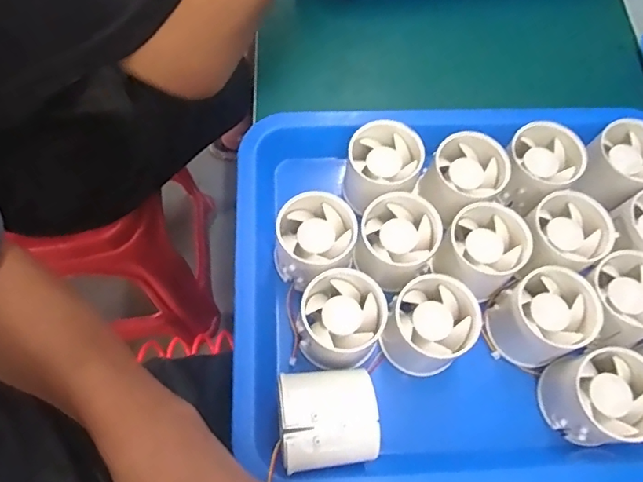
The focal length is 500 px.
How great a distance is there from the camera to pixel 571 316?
314 millimetres

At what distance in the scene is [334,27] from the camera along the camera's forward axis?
47.8 cm

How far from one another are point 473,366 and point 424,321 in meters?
0.084

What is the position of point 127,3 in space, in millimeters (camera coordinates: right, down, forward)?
(-123, -150, 315)

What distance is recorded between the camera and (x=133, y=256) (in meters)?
0.718

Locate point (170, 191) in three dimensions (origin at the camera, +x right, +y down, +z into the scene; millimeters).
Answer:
(-371, -123, 1229)

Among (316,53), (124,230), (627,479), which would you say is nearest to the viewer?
(627,479)

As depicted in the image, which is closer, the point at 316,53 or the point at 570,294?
the point at 570,294

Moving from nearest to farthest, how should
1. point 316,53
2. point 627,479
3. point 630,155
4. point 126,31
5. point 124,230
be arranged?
point 627,479, point 126,31, point 630,155, point 316,53, point 124,230

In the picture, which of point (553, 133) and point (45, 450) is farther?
point (45, 450)

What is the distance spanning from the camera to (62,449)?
0.406m

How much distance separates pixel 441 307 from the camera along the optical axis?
31.1 centimetres

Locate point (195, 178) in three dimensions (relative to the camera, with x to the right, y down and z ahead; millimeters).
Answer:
(-266, -132, 1058)

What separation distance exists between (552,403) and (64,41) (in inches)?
15.17

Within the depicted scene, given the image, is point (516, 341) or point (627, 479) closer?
point (627, 479)

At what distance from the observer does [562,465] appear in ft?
0.952

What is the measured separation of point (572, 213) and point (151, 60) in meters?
0.308

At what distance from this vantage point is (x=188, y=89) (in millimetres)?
382

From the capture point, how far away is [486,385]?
13.94 inches

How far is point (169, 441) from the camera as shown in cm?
22.9

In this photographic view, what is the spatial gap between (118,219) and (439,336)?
522 mm

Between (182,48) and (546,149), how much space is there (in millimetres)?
269

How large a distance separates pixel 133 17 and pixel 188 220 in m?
0.944
